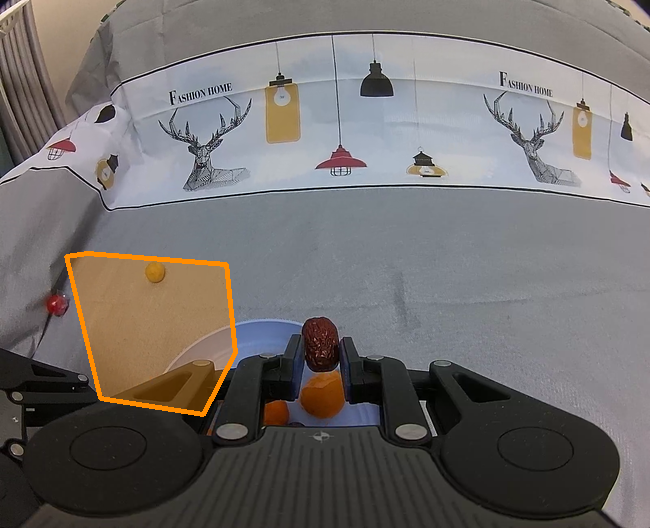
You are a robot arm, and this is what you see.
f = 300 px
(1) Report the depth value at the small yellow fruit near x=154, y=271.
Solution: The small yellow fruit near x=154, y=271 lies at roughly 13.4 inches from the camera.
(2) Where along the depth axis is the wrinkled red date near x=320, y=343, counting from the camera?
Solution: From the look of it, the wrinkled red date near x=320, y=343 is 5.3 inches from the camera.
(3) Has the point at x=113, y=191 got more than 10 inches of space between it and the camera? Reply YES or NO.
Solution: YES
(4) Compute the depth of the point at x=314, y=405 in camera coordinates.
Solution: The camera's distance to the point at x=314, y=405 comes out to 8.3 inches.
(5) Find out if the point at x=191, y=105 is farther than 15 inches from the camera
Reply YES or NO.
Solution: YES
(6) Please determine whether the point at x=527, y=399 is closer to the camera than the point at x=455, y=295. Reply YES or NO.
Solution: YES
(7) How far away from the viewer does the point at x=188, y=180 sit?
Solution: The point at x=188, y=180 sits 19.9 inches from the camera.
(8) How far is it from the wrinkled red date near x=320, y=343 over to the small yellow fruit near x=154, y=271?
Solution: Measured point to point, the wrinkled red date near x=320, y=343 and the small yellow fruit near x=154, y=271 are 11.6 inches apart.
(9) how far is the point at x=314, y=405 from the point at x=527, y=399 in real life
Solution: The distance separating the point at x=527, y=399 and the point at x=314, y=405 is roughly 6.9 inches.
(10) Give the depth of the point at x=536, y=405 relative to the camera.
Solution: The camera's distance to the point at x=536, y=405 comes out to 2.2 inches.
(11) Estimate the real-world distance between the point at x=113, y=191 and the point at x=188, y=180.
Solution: The point at x=113, y=191 and the point at x=188, y=180 sit about 6.6 inches from each other.
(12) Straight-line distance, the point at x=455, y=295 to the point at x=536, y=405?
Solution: The point at x=455, y=295 and the point at x=536, y=405 sit about 9.8 inches from each other.
